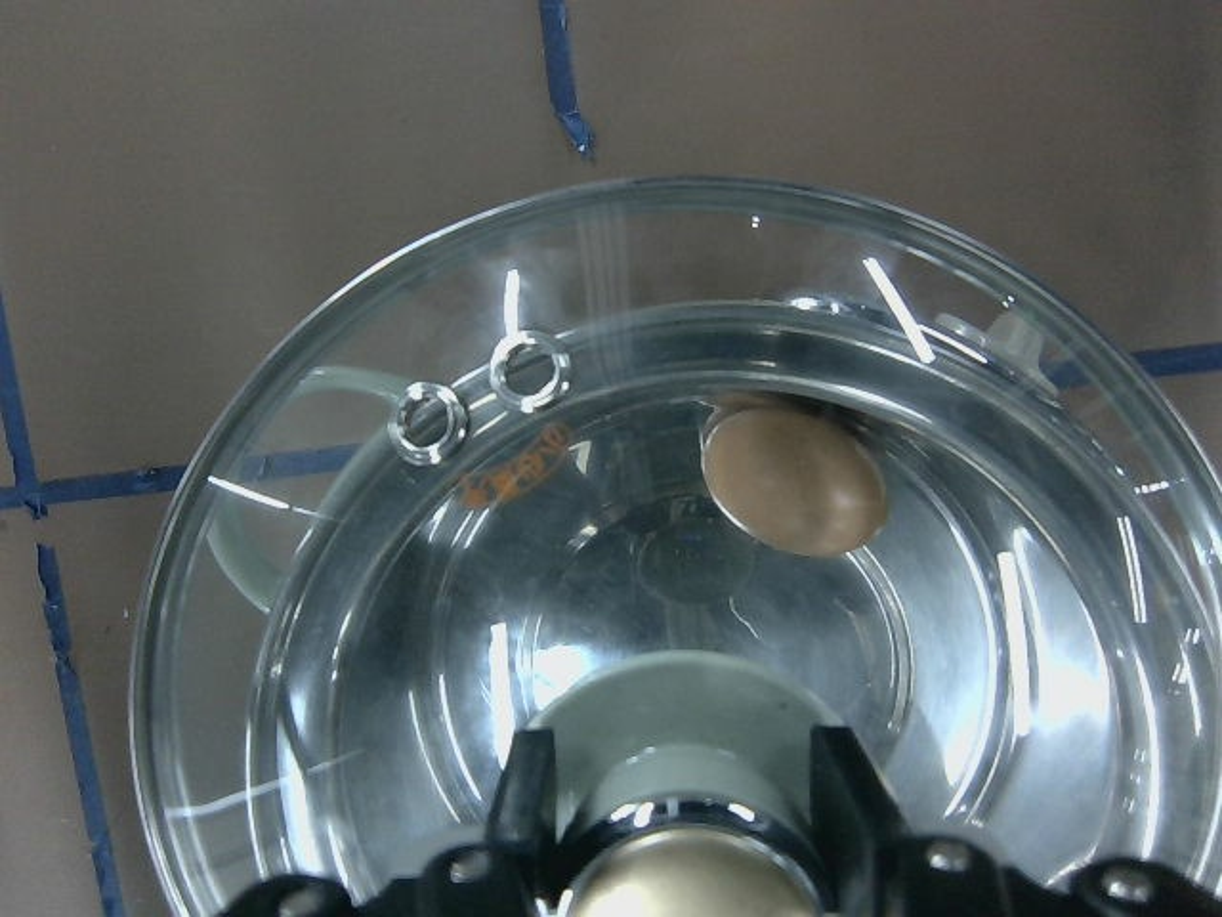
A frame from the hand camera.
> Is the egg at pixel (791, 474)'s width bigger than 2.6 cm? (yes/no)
yes
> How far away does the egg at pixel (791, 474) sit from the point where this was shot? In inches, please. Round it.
roughly 10 in
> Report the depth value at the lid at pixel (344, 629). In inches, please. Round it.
roughly 9 in
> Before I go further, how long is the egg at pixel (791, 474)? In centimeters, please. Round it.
roughly 6 cm
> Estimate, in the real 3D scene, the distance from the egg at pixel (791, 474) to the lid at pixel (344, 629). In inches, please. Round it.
roughly 5 in
